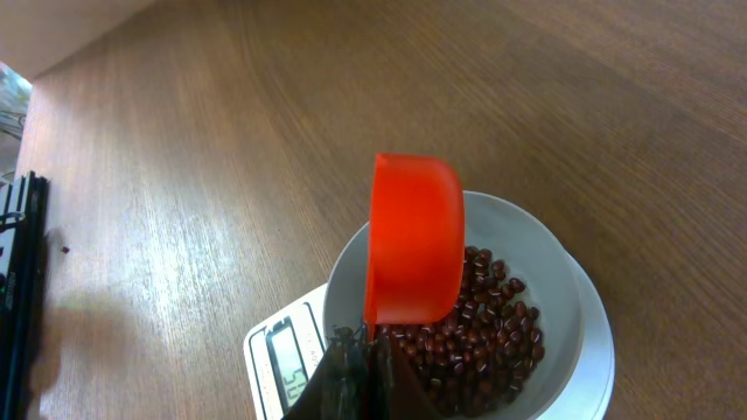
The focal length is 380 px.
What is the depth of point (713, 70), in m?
0.291
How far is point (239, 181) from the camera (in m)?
0.392
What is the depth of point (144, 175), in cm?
45.2
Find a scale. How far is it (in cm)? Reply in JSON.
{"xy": [284, 343], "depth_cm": 26.4}
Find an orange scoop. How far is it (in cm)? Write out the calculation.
Position in the image: (416, 233)
Opposite edges: (369, 242), (462, 249)
Apparent size = sqrt((462 - 369)**2 + (249 - 242)**2) = 93 px
Real size ~ 2.6 cm
Depth = focal length * real size / apparent size = 380 * 2.6 / 93 = 10.6 cm
